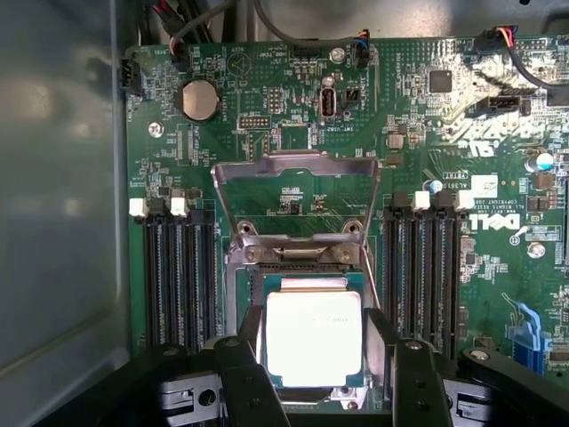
Depth of point (260, 186) from the viewer?
A. 0.181 m
B. 0.343 m
C. 0.647 m
Answer: A. 0.181 m
Of the two, point (498, 33) and point (100, 403), which one is farther back?
A. point (100, 403)
B. point (498, 33)
Answer: B. point (498, 33)
Camera distance of point (245, 205)?
A. 0.090 m
B. 0.182 m
C. 0.371 m
D. 0.754 m
Answer: B. 0.182 m
Check whether the distance from the camera to point (461, 344) exceeds 0.25 m.
A. No
B. Yes
Answer: A. No
Estimate the distance that separates point (461, 344) and point (309, 134).
A. 0.038 m
B. 0.020 m
C. 0.134 m
D. 0.072 m
Answer: C. 0.134 m
Is point (356, 147) more distant from the camera than 0.08 m?
A. No
B. Yes
Answer: B. Yes
